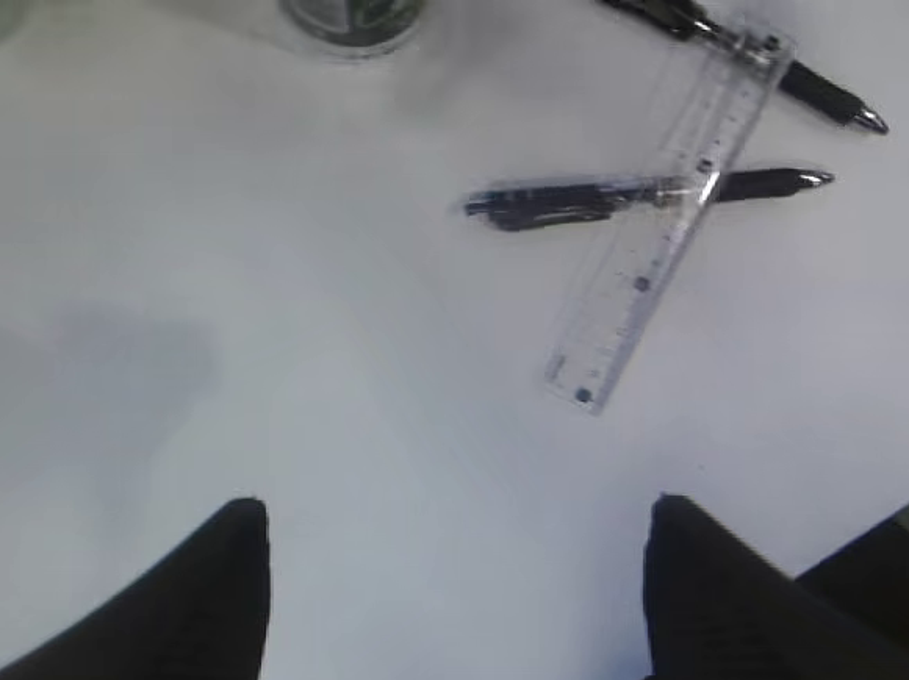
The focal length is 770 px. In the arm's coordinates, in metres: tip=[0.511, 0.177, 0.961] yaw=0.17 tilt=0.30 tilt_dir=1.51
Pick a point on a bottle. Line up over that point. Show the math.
Bottle: at (355, 30)
Going straight down, the gripper lands at: (418, 391)
Gap right in the picture ≈ -0.023 m
Gap up in the picture ≈ 0.126 m
Picture right, in the arm's axes = (cos(yaw), sin(yaw)) = (cos(0.17), sin(0.17)) = (0.986, 0.169)
Picture up, in the arm's axes = (-sin(yaw), cos(yaw)) = (-0.169, 0.986)
Move = gap right * picture right + gap up * picture up = -0.023 * (0.986, 0.169) + 0.126 * (-0.169, 0.986) = (-0.044, 0.120) m
Target = tip + move = (0.511, 0.177) + (-0.044, 0.120) = (0.467, 0.297) m
Length of the move = sqrt((-0.044)^2 + 0.120^2) = 0.128 m
Already lined up (within 0.02 m)? 0.128 >= 0.02, so no
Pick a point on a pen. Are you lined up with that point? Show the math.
Pen: at (825, 94)
Going straight down, the gripper lands at: (418, 391)
Gap right in the picture ≈ 0.159 m
Gap up in the picture ≈ 0.119 m
Picture right, in the arm's axes = (cos(yaw), sin(yaw)) = (cos(0.17), sin(0.17)) = (0.986, 0.169)
Picture up, in the arm's axes = (-sin(yaw), cos(yaw)) = (-0.169, 0.986)
Move = gap right * picture right + gap up * picture up = 0.159 * (0.986, 0.169) + 0.119 * (-0.169, 0.986) = (0.137, 0.144) m
Target = tip + move = (0.511, 0.177) + (0.137, 0.144) = (0.648, 0.321) m
Length of the move = sqrt(0.137^2 + 0.144^2) = 0.199 m
Lined up (within 0.02 m)? 0.199 >= 0.02, so no
